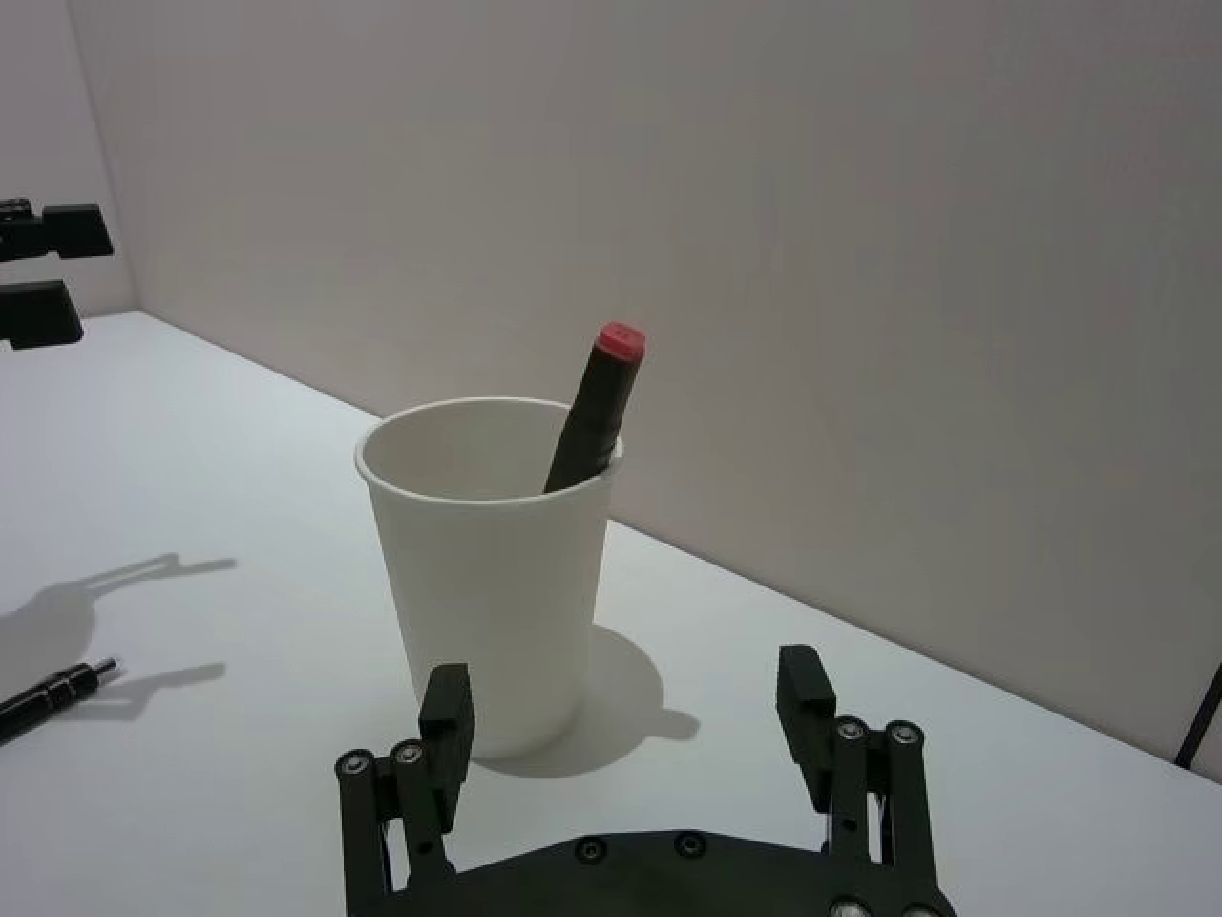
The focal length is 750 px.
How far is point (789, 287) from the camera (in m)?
0.31
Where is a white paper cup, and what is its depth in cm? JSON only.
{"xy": [491, 572], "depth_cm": 22.6}
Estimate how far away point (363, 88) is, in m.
0.46
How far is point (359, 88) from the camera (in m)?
0.46
